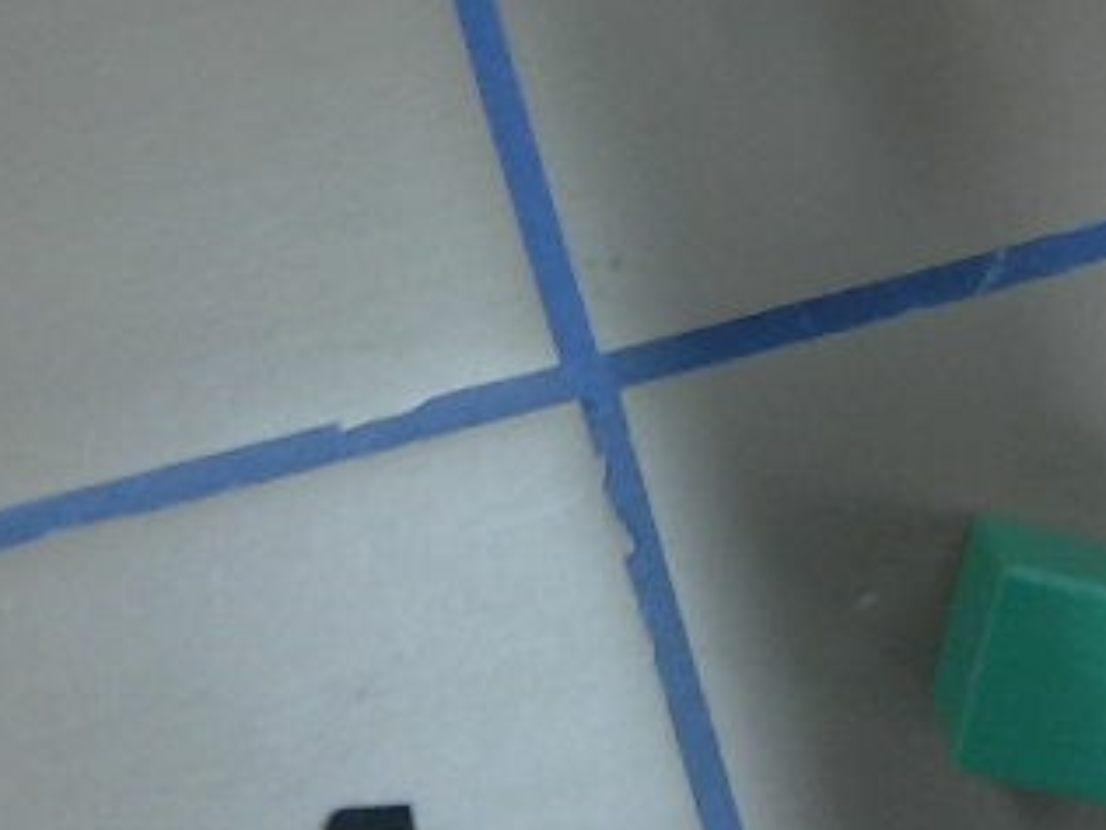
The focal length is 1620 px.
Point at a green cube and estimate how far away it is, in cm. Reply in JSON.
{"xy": [1072, 656], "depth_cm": 36.3}
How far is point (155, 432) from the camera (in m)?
0.402
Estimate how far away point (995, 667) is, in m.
0.362
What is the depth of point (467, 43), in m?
0.395
